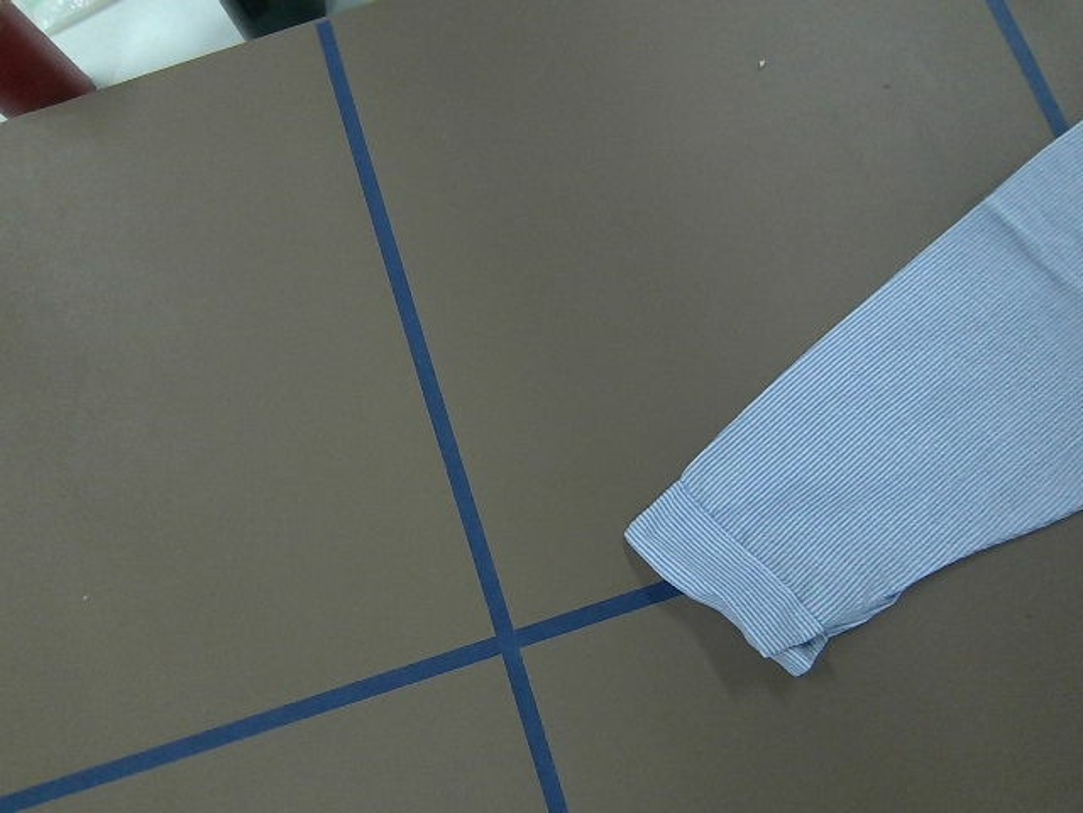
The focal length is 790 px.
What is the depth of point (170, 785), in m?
0.421
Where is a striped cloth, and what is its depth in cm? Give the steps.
Pixel: (916, 444)
Edges: (843, 320), (1025, 532)
Size in pixels = sqrt((1025 - 843)**2 + (532 - 320)**2) = 279 px
Real size ~ 14.9 cm
Depth = focal length * real size / size in pixels = 790 * 14.9 / 279 = 42.2 cm
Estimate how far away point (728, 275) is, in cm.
45.8
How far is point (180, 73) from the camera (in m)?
0.497
